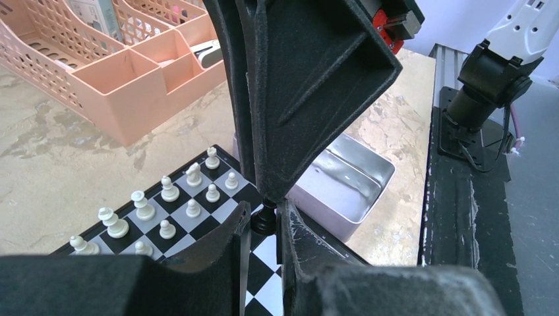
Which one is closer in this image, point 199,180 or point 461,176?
point 199,180

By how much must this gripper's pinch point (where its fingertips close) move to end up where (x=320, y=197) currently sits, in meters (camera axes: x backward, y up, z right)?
(-0.224, -0.023, 0.056)

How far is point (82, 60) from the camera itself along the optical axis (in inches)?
18.78

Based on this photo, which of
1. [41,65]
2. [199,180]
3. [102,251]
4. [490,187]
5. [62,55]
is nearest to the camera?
[102,251]

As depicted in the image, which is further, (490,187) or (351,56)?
(490,187)

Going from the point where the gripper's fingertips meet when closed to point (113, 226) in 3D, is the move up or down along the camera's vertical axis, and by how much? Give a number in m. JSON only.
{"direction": "down", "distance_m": 0.042}

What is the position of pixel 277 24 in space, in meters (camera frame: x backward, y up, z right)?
(-0.101, 0.049, -0.002)

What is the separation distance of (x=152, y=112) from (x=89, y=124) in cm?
9.6

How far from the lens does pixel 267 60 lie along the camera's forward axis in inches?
3.97

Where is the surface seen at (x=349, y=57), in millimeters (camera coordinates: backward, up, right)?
(-116, 42, 27)

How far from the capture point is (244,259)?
0.11 m

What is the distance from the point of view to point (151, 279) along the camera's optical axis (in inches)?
1.50

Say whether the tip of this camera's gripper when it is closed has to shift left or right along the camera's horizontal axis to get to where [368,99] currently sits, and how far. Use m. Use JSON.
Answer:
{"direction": "right", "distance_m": 0.043}

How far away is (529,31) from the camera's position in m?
0.35

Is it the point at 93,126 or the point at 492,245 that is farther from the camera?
the point at 93,126

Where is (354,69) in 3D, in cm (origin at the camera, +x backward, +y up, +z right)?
(-11.8, 3.8, 3.0)

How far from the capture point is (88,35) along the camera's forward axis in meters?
0.42

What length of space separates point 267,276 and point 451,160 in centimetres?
34.9

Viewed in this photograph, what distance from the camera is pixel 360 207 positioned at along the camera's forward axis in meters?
0.37

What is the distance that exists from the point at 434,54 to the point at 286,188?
2.402 feet

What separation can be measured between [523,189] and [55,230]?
622 millimetres

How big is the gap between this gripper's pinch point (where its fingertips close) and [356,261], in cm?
20.3

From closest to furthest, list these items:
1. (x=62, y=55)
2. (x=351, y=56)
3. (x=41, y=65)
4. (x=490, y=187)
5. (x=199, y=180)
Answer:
(x=351, y=56) → (x=199, y=180) → (x=41, y=65) → (x=490, y=187) → (x=62, y=55)

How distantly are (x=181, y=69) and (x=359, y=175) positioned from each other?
12.30 inches

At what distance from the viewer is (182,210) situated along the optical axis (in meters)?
0.32

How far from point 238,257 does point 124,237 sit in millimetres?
254

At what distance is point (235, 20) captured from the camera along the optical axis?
12.1cm
